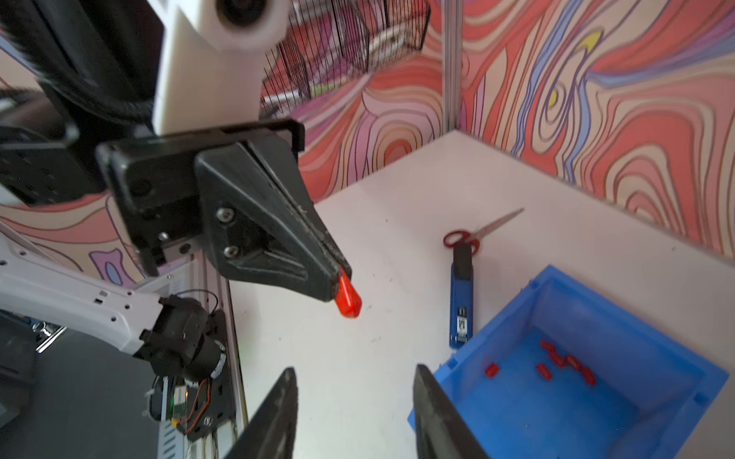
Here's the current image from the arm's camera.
How far away does the point at (599, 53) sit from the point where this was shot (meters)?
Answer: 0.476
Which is nearer in depth, the point at (372, 301) or the point at (56, 293)?
Answer: point at (56, 293)
Now determine: the point at (32, 191) or the point at (677, 164), which is farther from the camera?
Answer: point at (677, 164)
What distance is the point at (172, 117) from the camera at (meters)?
Answer: 0.117
How far from the point at (677, 164) is the point at (72, 247) (meters)?
Answer: 1.123
Distance of the point at (72, 247) from the lens (meters)?
Answer: 0.555
In the actual world, the point at (172, 117) is how far from the point at (599, 53) (meters)?
Answer: 0.643
